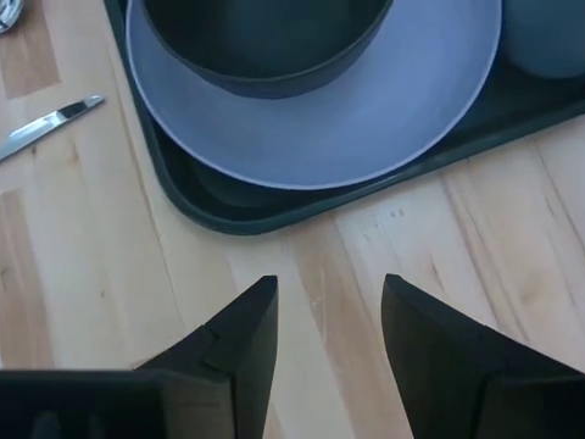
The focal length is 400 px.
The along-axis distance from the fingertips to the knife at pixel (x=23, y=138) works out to 211 mm.
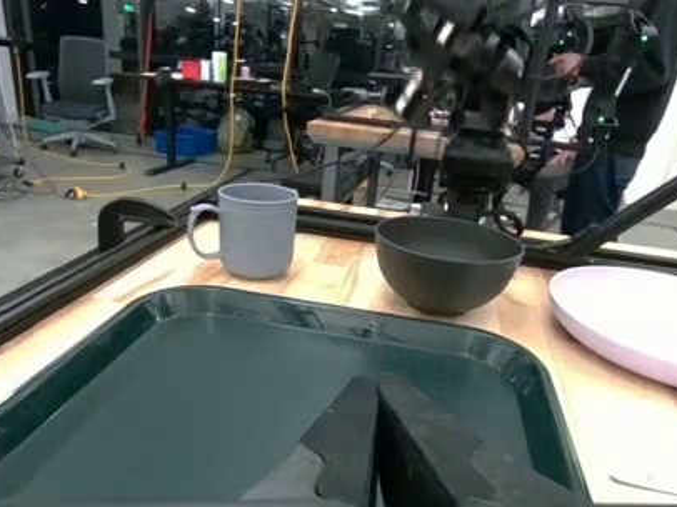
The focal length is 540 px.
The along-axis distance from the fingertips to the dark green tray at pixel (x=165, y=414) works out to 228 mm.
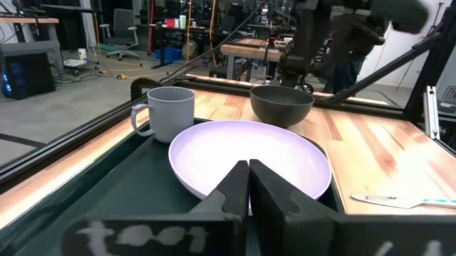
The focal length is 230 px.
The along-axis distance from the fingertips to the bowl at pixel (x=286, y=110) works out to 376 mm.
